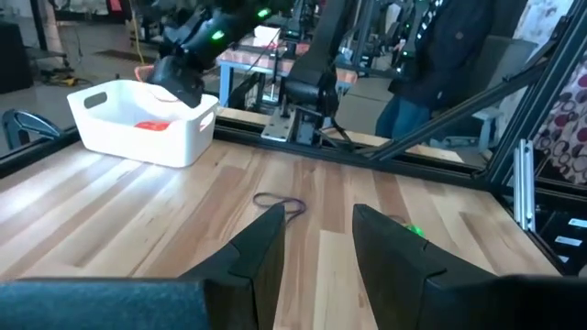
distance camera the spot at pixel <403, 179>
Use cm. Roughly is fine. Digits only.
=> 55
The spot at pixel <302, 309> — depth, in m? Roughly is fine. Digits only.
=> 0.28
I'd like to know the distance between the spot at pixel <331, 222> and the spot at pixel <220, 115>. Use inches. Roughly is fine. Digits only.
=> 16
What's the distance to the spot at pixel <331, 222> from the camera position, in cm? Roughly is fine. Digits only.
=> 40
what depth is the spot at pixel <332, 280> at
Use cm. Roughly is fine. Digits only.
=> 31
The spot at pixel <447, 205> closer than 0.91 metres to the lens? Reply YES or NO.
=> YES
